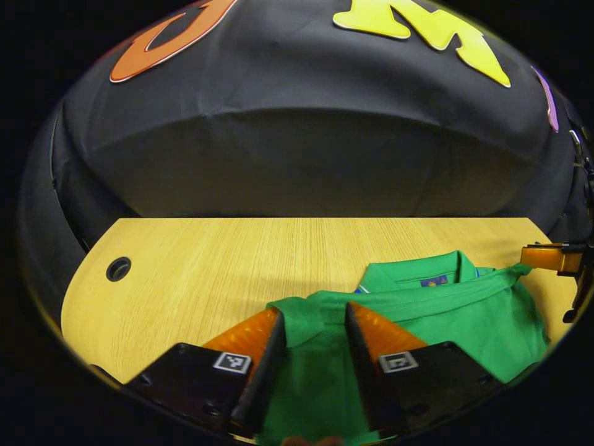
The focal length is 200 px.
- point (x=173, y=148) depth: 21.2 cm.
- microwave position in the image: Not in view.
- point-to-point distance the light wooden table seen at (x=204, y=272)–point (x=361, y=301): 15.2 cm.
